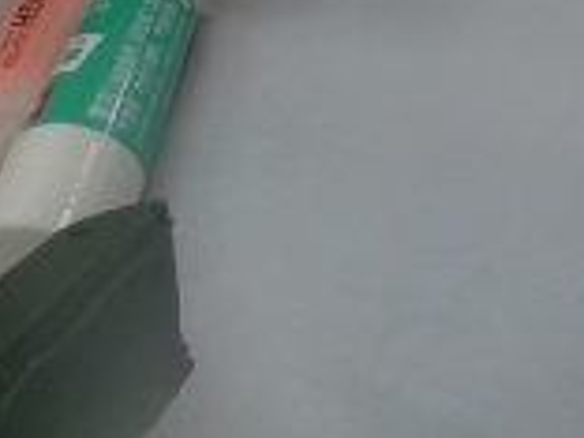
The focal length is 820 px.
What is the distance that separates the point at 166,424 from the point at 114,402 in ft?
0.226

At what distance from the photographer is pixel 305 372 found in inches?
5.85

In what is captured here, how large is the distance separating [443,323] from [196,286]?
5.0 centimetres

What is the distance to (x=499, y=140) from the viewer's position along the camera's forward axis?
0.568ft

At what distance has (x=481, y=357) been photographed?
141 mm

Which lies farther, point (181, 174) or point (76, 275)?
point (181, 174)

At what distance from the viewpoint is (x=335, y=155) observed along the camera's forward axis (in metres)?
0.182

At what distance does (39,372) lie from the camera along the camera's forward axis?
7.1 centimetres

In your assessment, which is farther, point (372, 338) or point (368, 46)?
point (368, 46)

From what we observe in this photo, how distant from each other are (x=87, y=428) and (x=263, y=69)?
14.1cm

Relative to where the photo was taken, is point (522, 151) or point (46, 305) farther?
point (522, 151)

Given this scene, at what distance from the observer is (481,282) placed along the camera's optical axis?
151 mm

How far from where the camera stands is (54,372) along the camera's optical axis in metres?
0.073

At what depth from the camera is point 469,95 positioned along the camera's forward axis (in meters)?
0.185

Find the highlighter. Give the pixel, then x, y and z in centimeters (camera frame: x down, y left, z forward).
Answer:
[43, 16], at (-5.1, 6.1, 21.7)

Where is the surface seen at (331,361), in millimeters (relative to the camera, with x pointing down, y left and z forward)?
(25, -8, 149)

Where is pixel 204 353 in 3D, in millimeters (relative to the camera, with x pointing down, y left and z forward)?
(25, 15, 156)
